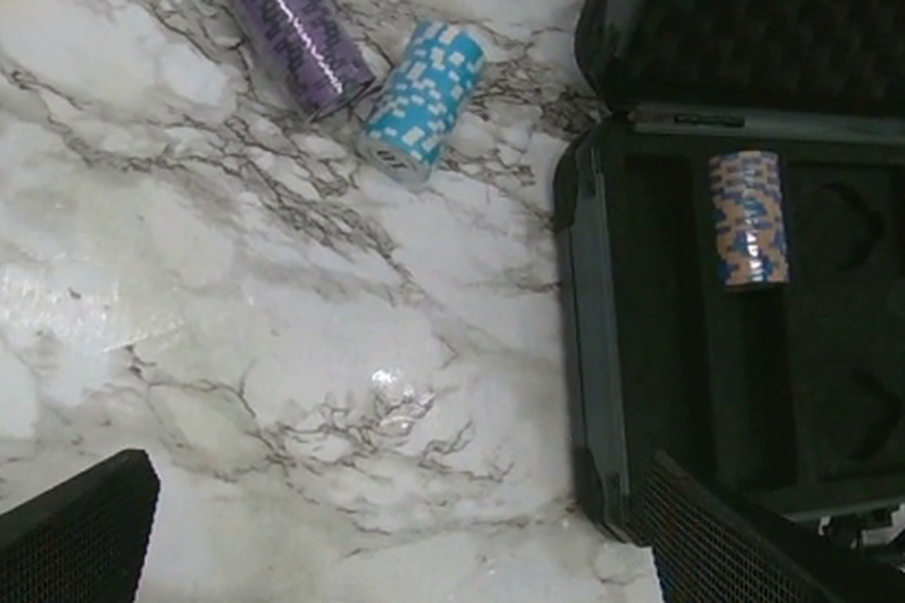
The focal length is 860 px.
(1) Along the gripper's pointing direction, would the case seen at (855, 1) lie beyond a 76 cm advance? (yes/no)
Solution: No
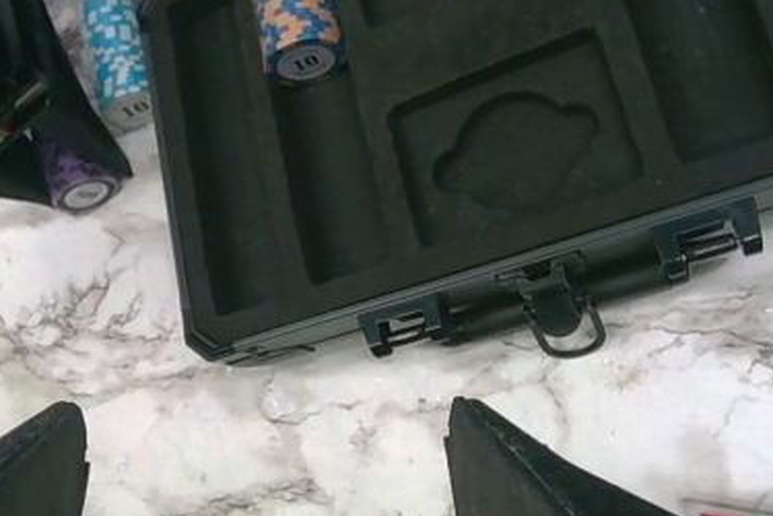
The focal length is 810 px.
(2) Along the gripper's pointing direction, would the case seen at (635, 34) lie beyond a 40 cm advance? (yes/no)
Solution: No
